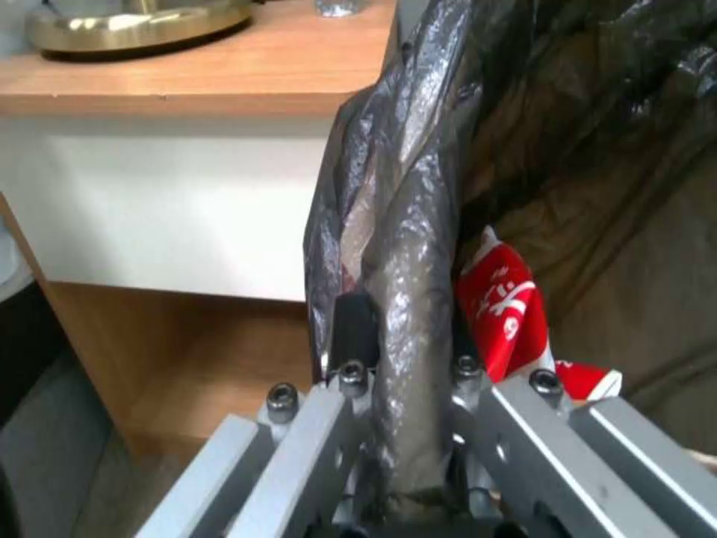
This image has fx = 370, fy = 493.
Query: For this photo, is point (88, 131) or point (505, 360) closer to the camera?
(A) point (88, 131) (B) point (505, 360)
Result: B
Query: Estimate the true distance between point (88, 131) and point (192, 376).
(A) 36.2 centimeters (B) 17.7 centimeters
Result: A
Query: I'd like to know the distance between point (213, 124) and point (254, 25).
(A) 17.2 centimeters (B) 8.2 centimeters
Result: A
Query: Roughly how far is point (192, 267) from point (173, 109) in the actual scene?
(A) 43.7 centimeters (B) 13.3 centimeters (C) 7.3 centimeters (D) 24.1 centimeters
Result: B
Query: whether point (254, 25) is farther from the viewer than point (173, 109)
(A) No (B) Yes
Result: B
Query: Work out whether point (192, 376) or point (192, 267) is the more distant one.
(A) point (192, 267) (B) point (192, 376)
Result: B
